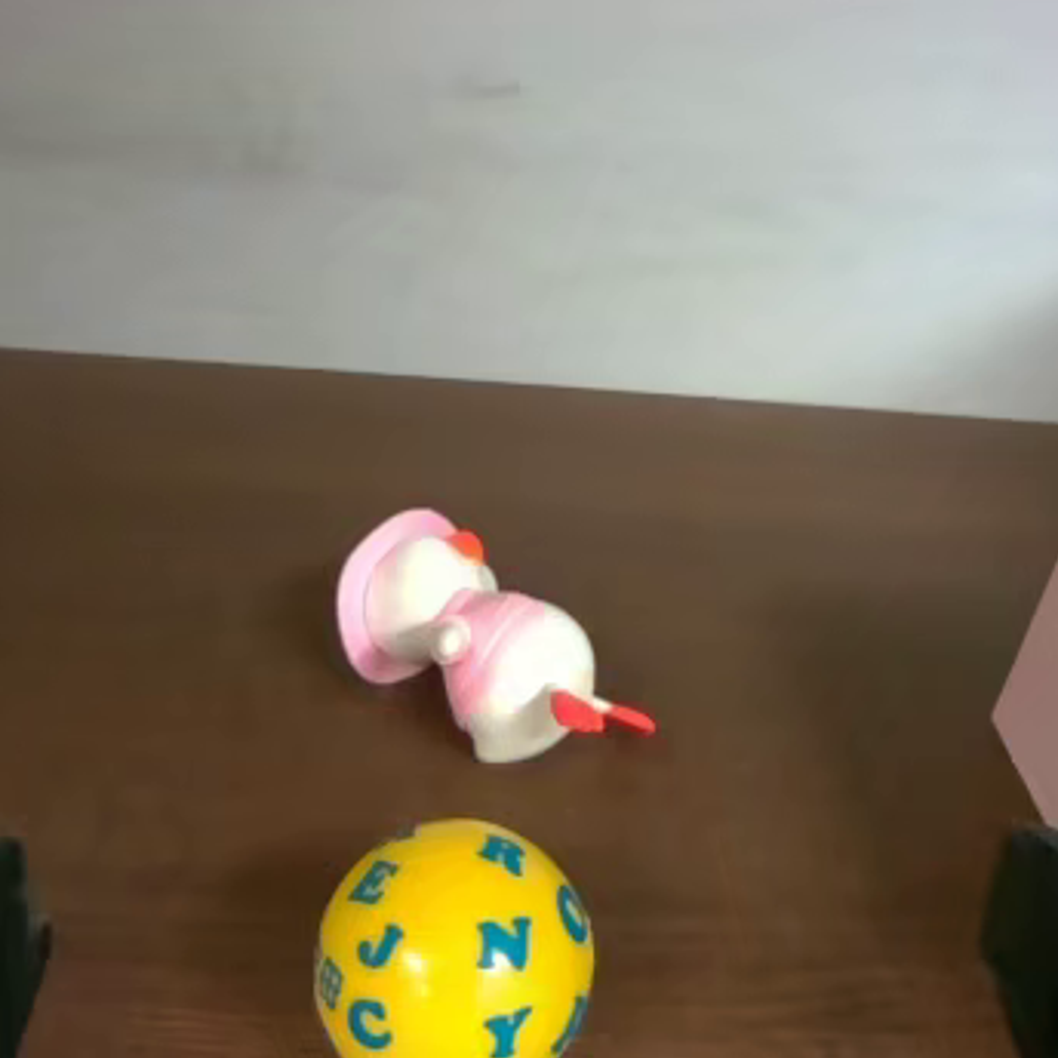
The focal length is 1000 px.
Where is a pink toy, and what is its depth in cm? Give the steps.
Pixel: (429, 610)
Opposite edges: (355, 553), (567, 731)
Apparent size = √((567 - 355)² + (731 - 553)²) = 277 px
Actual size ≈ 9.9 cm
Distance from the camera = focal length · actual size / apparent size = 1000 · 9.9 / 277 = 35.7 cm
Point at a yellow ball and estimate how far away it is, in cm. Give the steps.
Pixel: (453, 954)
Opposite edges: (318, 951), (592, 951)
Apparent size = 592 - 318 = 274 px
Actual size ≈ 6.4 cm
Distance from the camera = focal length · actual size / apparent size = 1000 · 6.4 / 274 = 23.4 cm
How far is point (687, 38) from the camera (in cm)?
52.8
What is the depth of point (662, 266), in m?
0.590
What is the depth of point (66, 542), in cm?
44.1
